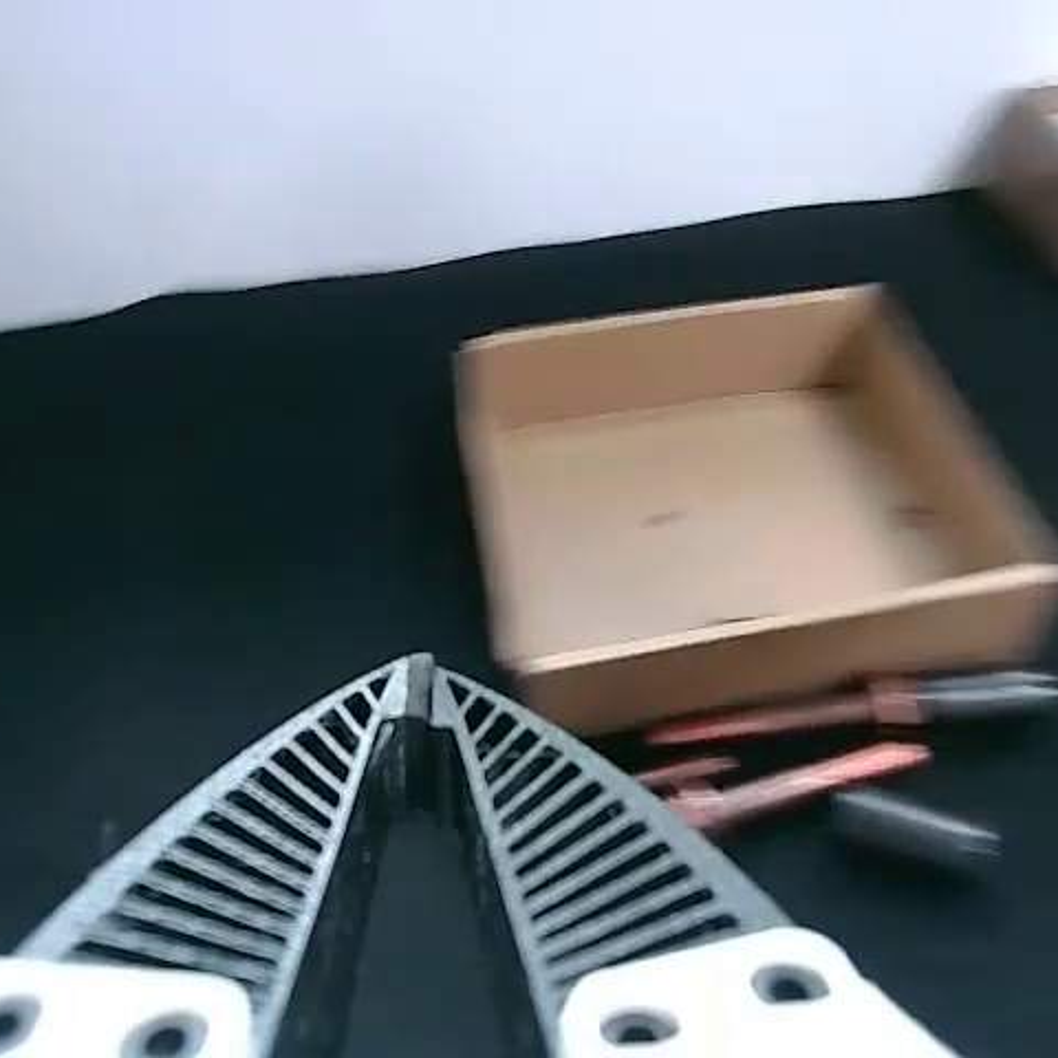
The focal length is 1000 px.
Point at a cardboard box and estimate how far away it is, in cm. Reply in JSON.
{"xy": [741, 501], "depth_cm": 35.5}
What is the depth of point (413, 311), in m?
0.443
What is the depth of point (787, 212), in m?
0.495
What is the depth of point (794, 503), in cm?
35.3
